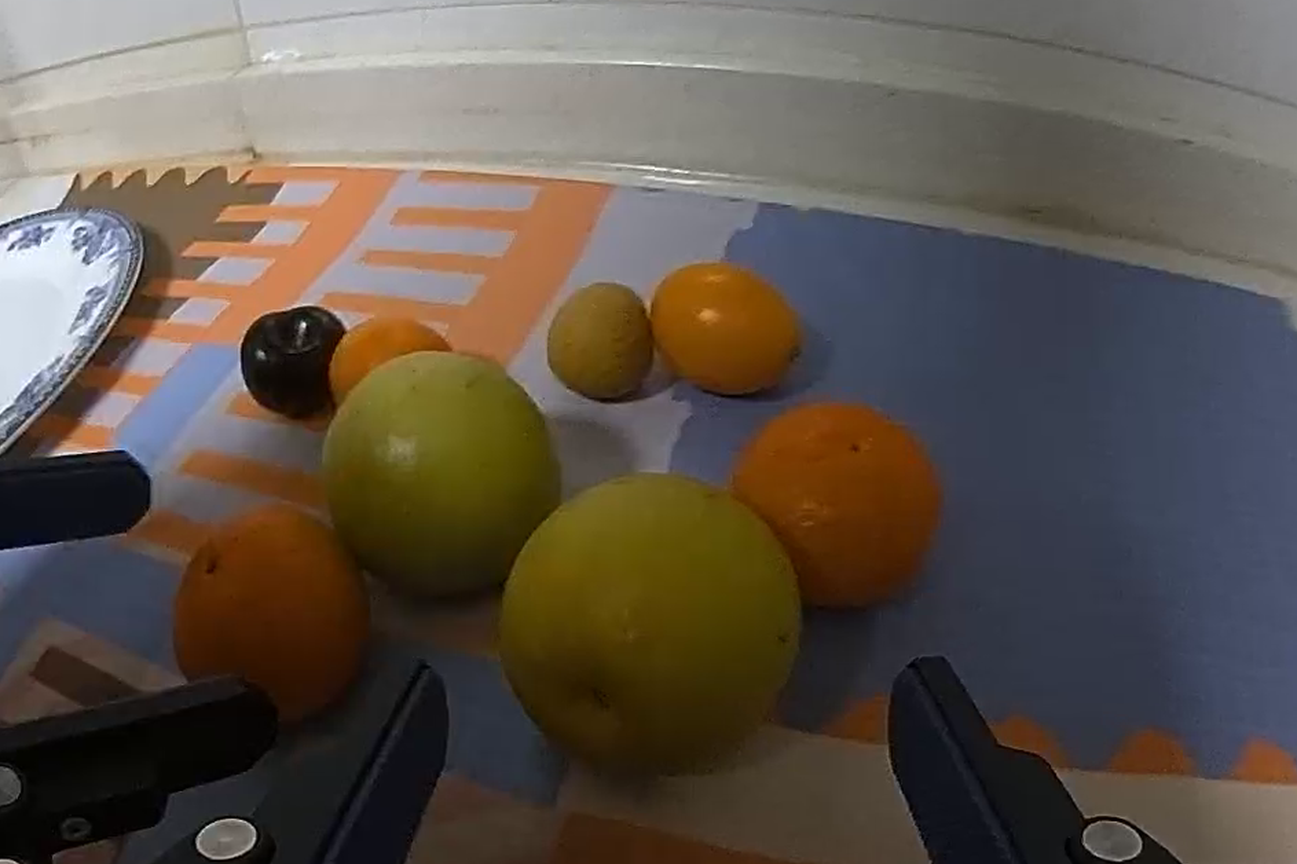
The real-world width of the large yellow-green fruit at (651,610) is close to 4.7 cm.
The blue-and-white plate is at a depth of 26.6 cm.
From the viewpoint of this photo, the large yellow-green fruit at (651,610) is 11.9 cm away.
